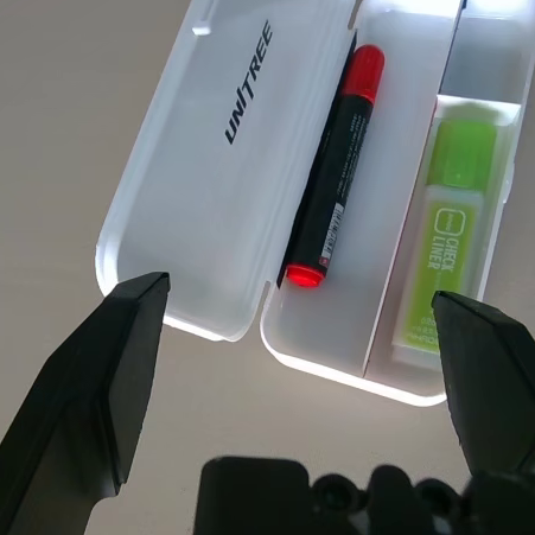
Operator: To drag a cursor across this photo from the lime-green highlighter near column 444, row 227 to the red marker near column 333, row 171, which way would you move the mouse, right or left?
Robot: left
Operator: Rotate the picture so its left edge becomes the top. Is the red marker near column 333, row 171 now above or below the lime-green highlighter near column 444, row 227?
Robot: above
